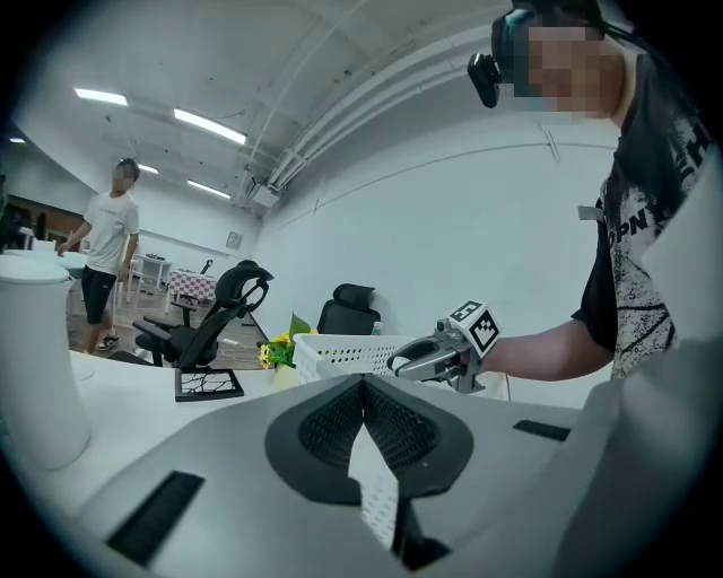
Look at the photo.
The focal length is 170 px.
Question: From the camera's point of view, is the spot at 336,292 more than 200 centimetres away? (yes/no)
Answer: no

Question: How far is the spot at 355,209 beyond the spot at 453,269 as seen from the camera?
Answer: 72.8 centimetres

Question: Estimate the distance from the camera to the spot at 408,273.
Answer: 106.7 centimetres

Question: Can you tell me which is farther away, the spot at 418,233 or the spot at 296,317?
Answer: the spot at 418,233

